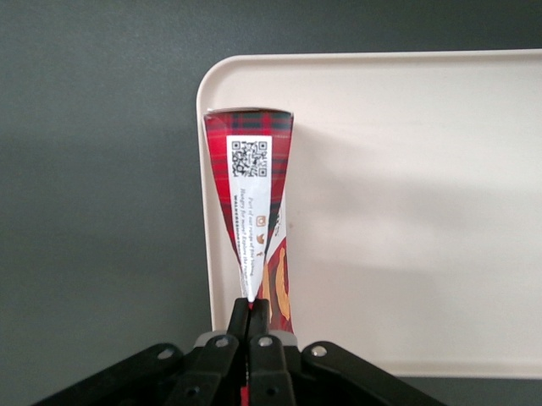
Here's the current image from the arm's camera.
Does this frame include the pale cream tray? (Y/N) Y.
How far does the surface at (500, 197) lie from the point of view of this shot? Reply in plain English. The depth is 258 mm.
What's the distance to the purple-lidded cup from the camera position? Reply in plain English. I can't tell, because I don't see any purple-lidded cup.
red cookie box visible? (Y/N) Y.
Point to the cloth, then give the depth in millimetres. I'd need a view that shows the cloth, and this one doesn't.
